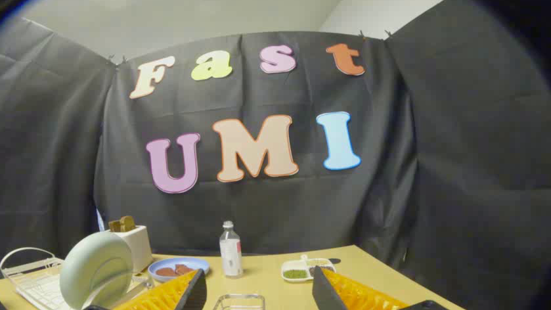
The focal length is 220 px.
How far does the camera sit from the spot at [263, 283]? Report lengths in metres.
about 0.468 metres
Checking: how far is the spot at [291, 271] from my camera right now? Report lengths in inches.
about 20.1 inches
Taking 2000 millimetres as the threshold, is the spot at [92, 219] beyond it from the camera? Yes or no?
no
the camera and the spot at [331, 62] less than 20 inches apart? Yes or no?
no
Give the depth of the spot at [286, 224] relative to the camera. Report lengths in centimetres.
about 85.5 centimetres
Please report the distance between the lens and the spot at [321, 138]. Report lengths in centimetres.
about 93.8 centimetres
